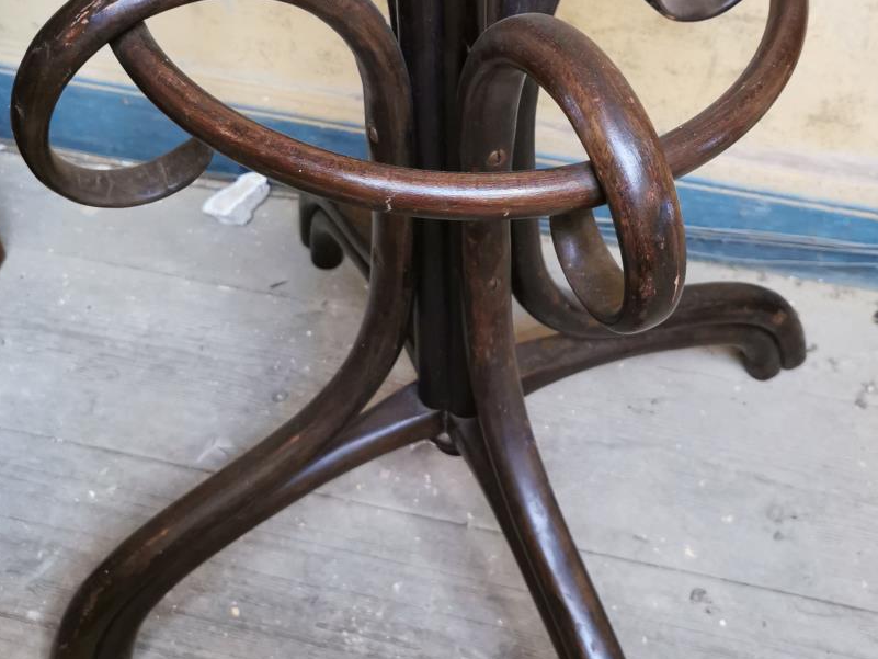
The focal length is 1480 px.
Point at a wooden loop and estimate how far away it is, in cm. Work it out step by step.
Pixel: (609, 160)
Edges: (508, 19), (665, 315)
Size in the image = sqrt((665 - 508)**2 + (315 - 19)**2) = 335 px
True size ~ 14.8 cm
Distance = focal length * true size / size in the image = 1480 * 14.8 / 335 = 65.4 cm
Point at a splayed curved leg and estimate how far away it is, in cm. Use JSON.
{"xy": [565, 590], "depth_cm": 91.1}
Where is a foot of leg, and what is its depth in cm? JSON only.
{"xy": [206, 534], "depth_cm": 98.9}
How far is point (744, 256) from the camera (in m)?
1.301
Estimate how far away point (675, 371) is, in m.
1.221
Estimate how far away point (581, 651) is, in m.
0.904
